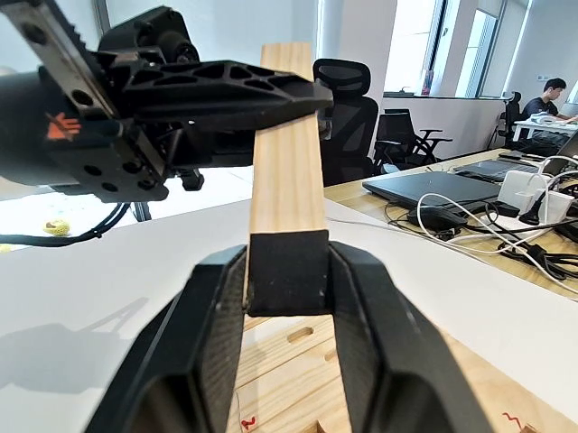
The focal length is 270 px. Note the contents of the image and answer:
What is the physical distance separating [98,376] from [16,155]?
0.227 meters

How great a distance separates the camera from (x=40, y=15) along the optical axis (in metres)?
0.069

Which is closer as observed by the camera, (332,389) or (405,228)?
(332,389)

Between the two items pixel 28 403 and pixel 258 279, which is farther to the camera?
pixel 28 403

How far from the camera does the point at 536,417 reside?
0.205 metres

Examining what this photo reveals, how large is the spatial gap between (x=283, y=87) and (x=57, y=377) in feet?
1.049

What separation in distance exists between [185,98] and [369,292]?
0.096 metres

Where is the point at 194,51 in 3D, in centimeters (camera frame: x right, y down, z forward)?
(-5.2, -10.0, 15.2)

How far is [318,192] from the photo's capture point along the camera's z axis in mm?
104

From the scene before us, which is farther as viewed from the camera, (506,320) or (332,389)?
(506,320)

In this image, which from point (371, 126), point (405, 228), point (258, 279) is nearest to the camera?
point (258, 279)

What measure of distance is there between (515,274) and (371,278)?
49.9 cm

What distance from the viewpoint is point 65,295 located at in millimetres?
352

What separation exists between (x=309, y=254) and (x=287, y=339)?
213 mm

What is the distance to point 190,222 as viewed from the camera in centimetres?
54.9

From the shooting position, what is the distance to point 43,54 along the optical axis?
0.077m

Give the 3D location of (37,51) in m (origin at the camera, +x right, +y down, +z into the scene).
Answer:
(-0.072, -0.052, 0.077)

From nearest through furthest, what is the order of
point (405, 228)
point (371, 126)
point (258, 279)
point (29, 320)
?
point (258, 279)
point (29, 320)
point (405, 228)
point (371, 126)

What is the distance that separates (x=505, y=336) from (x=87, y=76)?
417mm

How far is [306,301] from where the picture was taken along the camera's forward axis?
90 millimetres

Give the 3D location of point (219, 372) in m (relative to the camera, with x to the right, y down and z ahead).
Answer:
(-0.016, 0.032, 0.064)

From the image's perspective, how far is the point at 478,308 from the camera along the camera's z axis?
353 mm

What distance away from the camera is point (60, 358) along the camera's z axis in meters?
0.271
